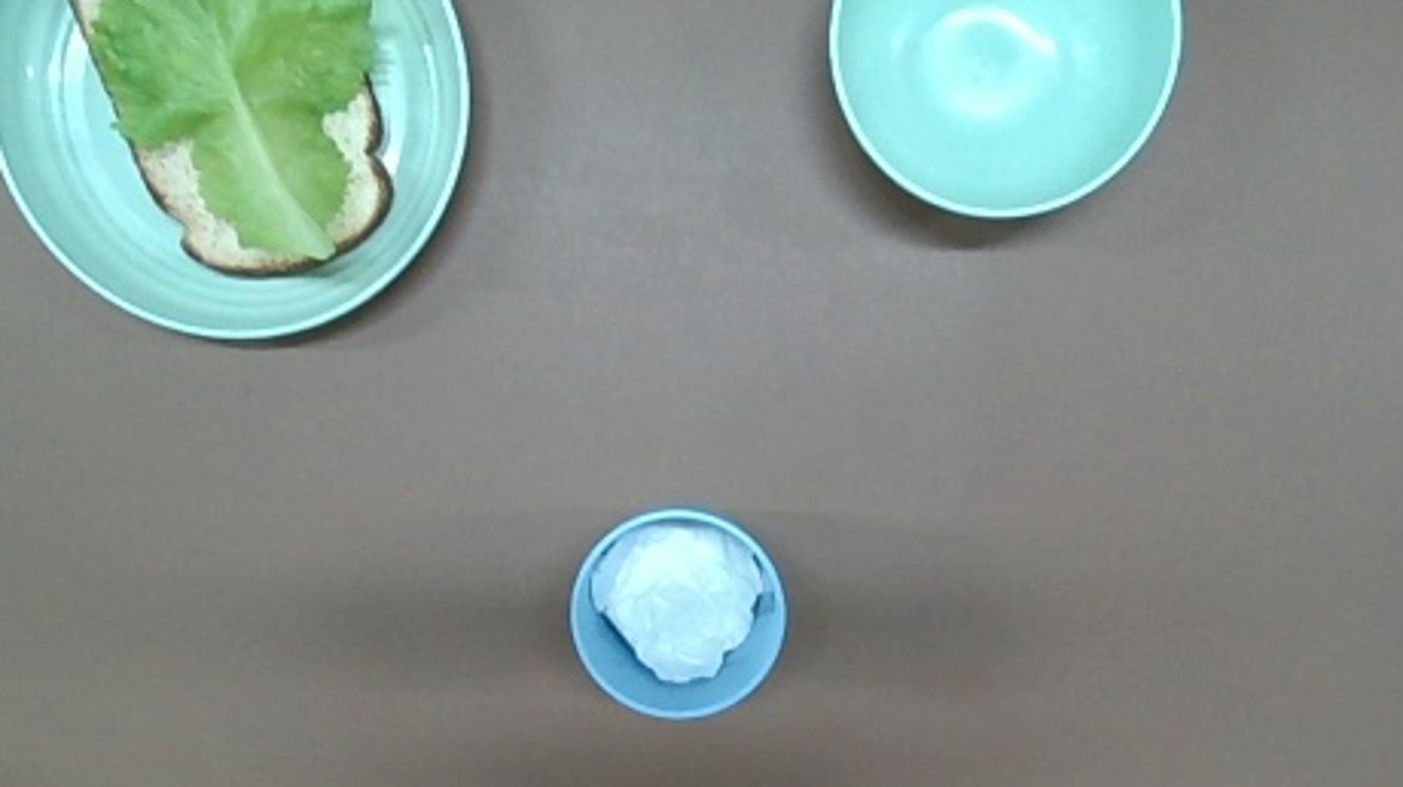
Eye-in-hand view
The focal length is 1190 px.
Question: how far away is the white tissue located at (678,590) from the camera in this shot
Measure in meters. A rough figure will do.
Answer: It's roughly 0.49 meters from the lens.

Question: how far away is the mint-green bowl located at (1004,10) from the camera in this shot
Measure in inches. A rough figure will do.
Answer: 19 inches or so.

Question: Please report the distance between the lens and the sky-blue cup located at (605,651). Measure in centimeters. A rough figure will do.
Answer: 50 centimeters.

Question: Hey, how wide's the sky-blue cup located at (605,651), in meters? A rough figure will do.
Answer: That'd be about 0.09 meters.

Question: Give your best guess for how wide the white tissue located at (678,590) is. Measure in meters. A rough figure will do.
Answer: Approximately 0.06 meters.

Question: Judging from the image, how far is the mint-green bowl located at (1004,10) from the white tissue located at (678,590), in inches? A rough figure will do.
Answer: 11 inches

